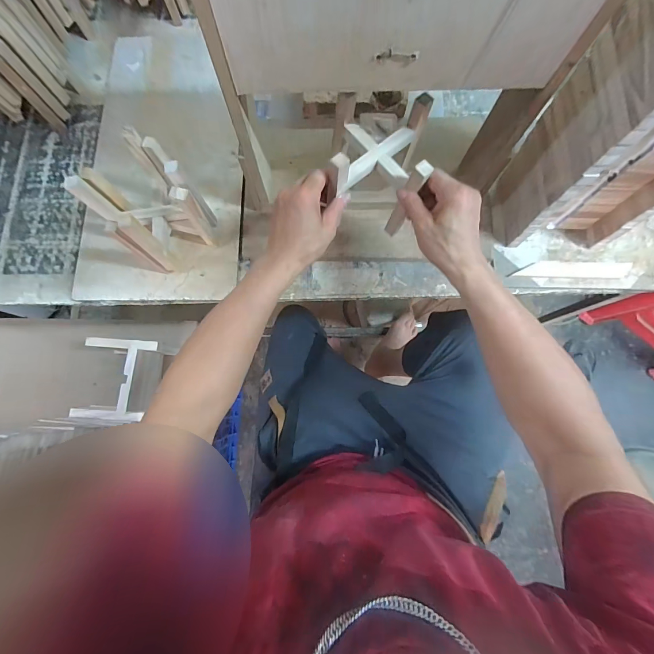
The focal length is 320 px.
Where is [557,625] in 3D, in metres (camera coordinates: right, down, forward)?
(0.136, 0.177, 0.202)

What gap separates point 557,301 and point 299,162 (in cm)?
113.6

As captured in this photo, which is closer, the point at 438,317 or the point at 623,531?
the point at 623,531

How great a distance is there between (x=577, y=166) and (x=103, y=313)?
4.797ft

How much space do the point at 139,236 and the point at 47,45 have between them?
44.7 cm

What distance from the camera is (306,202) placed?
1.260ft

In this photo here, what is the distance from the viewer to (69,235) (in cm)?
61.2

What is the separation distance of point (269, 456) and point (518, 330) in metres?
0.414

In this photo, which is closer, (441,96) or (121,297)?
(121,297)

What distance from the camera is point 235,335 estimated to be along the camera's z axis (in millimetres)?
375

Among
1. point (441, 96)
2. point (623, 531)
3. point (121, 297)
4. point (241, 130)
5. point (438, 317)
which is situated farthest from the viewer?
point (438, 317)

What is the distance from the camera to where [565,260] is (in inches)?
23.72

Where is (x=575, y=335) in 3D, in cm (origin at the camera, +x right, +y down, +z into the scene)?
(92.0, 2.7, 123.7)

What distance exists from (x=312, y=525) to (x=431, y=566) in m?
0.102

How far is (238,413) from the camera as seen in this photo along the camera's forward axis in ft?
3.851

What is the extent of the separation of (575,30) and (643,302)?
111.8 cm

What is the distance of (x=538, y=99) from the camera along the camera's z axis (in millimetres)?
383

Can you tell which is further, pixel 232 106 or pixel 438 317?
pixel 438 317

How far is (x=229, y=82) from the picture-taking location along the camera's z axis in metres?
0.349

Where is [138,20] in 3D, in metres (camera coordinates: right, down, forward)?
(-0.425, -0.688, 0.691)

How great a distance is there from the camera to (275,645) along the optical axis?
0.172 meters

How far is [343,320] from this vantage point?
1254 mm

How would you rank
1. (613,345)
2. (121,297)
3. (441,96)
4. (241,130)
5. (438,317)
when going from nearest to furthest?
1. (241,130)
2. (121,297)
3. (441,96)
4. (438,317)
5. (613,345)
